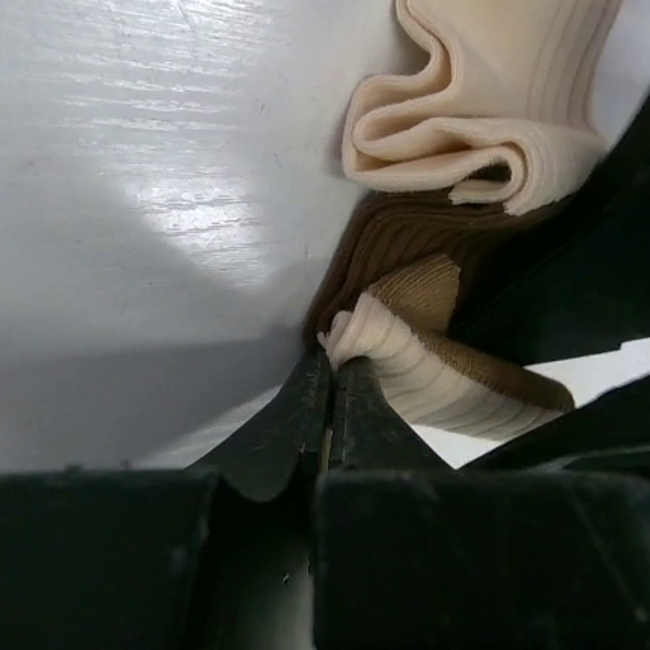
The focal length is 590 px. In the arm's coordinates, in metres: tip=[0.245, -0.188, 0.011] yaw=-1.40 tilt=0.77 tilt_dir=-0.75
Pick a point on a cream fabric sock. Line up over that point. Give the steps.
Cream fabric sock: pixel (509, 6)
Where the gripper would land: (324, 352)
Gap right in the picture ≈ 0.055 m
Gap up in the picture ≈ 0.081 m
Picture right, in the arm's axes = (cos(yaw), sin(yaw)) = (cos(-1.40), sin(-1.40)) = (0.170, -0.985)
Picture up, in the arm's axes = (-sin(yaw), cos(yaw)) = (0.985, 0.170)
Move = gap right × picture right + gap up × picture up = 0.055 × (0.170, -0.985) + 0.081 × (0.985, 0.170) = (0.089, -0.040) m
Goal = tip + move = (0.245, -0.188) + (0.089, -0.040) = (0.334, -0.228) m
Length of the move = √(0.089² + (-0.040)²) = 0.098 m
Lined up before the move (within 0.02 m)? 0.098 ≥ 0.02, so no
